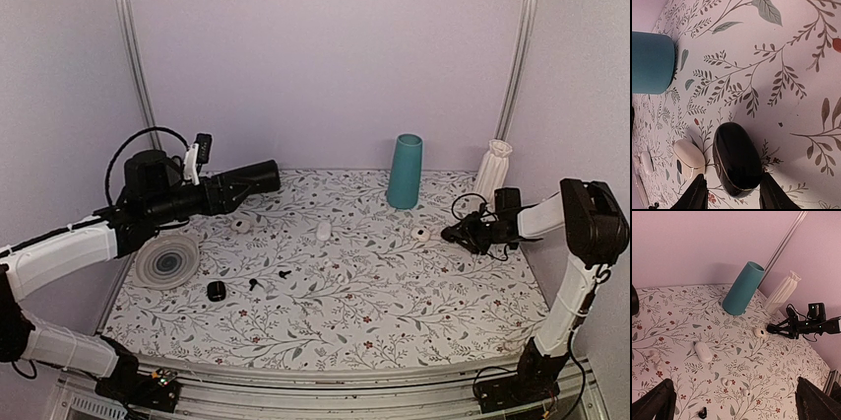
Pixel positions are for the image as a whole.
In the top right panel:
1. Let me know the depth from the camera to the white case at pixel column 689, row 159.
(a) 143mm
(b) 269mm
(a)
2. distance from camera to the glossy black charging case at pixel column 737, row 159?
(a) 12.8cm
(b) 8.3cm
(b)
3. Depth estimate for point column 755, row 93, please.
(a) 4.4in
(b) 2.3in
(a)
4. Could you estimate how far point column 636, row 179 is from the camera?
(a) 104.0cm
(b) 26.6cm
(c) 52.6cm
(c)
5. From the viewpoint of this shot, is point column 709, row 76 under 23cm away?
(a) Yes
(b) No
(a)
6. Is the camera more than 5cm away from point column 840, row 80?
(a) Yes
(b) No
(a)
